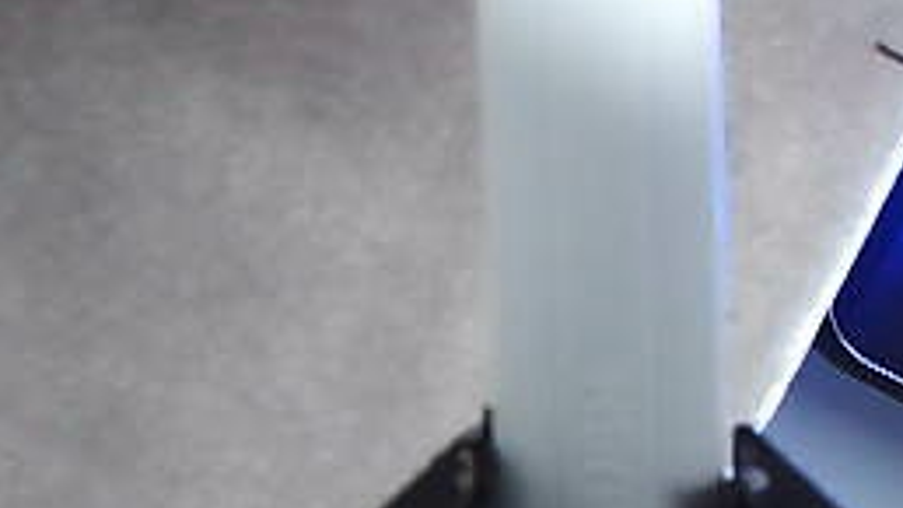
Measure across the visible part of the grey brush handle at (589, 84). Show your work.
Real size ≈ 1.7 cm
Edge pixels: (481, 87), (722, 81)
Size in the image = √((722 − 481)² + (87 − 81)²) = 241 px
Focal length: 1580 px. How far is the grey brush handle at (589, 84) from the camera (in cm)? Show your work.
Depth = focal length × real size / size in the image = 1580 × 1.7 / 241 = 11.1 cm
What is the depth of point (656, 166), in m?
0.111
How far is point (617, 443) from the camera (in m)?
0.113
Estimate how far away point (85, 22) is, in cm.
25.6
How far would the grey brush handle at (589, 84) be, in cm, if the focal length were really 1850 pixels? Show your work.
Depth = focal length × real size / size in the image = 1850 × 1.7 / 241 = 13.0 cm
